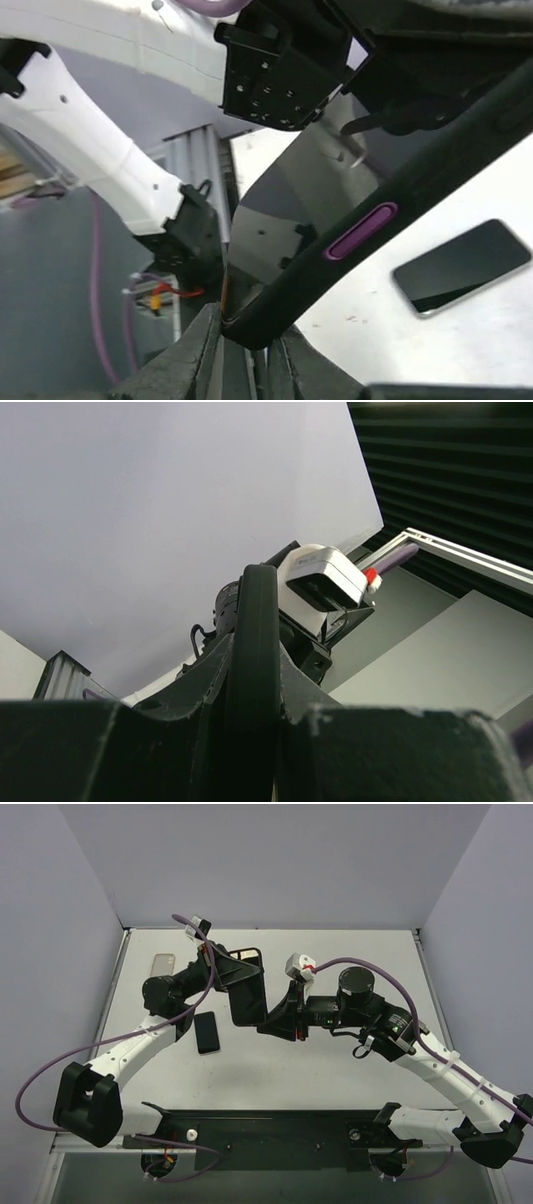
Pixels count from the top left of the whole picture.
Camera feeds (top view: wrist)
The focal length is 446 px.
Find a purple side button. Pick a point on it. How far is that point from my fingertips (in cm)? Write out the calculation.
Where the fingertips would meet: pixel (247, 319), depth ≈ 14.9 cm
Purple side button: pixel (360, 230), depth ≈ 9.4 cm
Ahead = object depth - fingertip depth = 9.4 - 14.9 = -5.5 cm
Right of the fingertips ≈ 2.5 cm
Down from the fingertips ≈ -2.6 cm
Total distance = √(ahead² + right² + down²) = √((-5.5)² + 2.5² + (-2.6)²) = 6.6 cm
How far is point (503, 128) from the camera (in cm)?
7.8
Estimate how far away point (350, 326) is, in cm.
51.5
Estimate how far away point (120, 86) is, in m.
0.685
